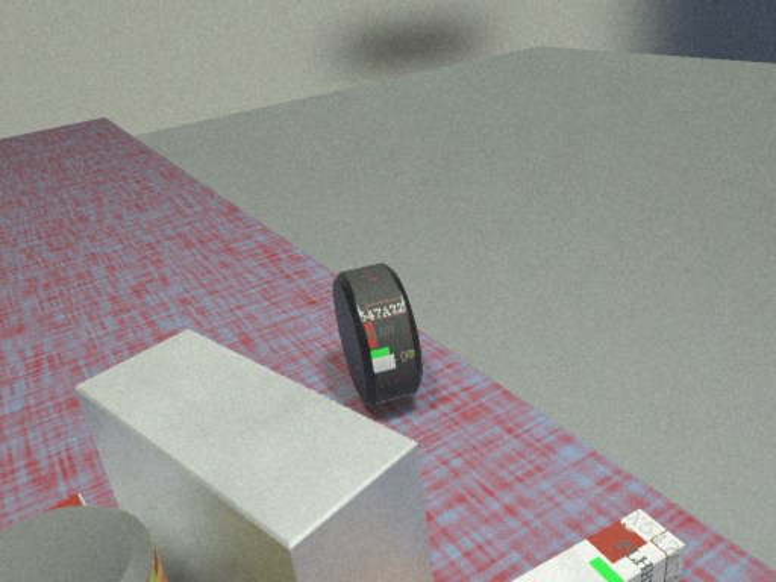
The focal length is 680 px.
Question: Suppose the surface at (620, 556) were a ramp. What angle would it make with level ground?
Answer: 0°

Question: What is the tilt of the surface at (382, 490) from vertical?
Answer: 0°

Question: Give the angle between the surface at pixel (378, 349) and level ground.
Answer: 72°

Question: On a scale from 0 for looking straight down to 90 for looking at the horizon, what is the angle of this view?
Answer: 63°

